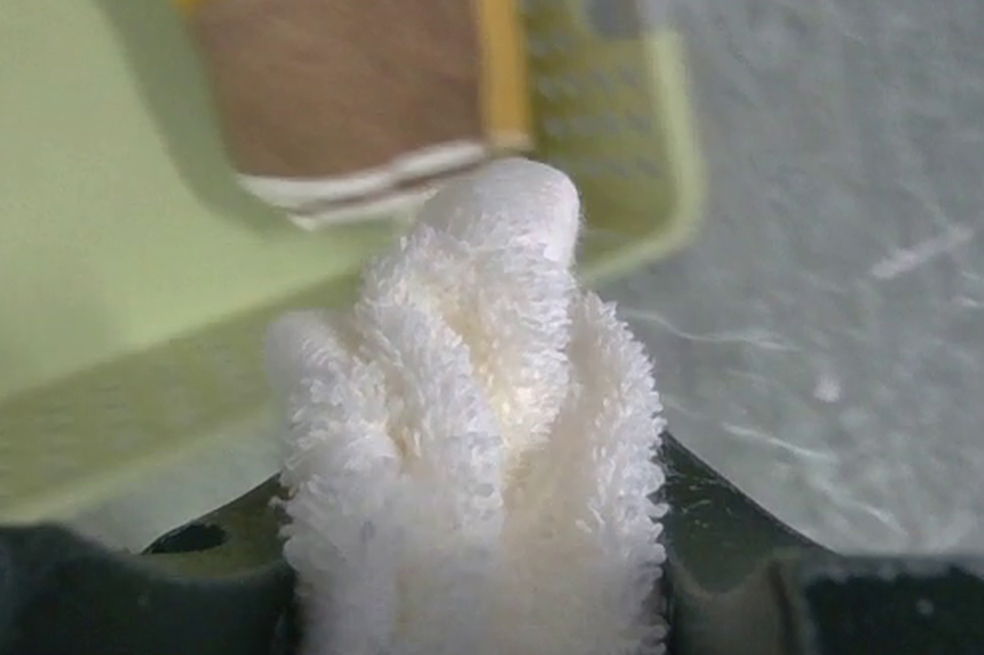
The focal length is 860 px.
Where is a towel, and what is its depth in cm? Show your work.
Position in the image: (471, 478)
Endpoints: (285, 464), (655, 453)
Size in pixels = √((655 − 285)² + (464 − 453)²) = 370 px
Real size ≈ 3.8 cm
Depth = focal length × real size / size in pixels = 860 × 3.8 / 370 = 8.8 cm
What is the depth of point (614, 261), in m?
0.259
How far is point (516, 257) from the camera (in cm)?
9.8
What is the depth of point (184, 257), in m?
0.270
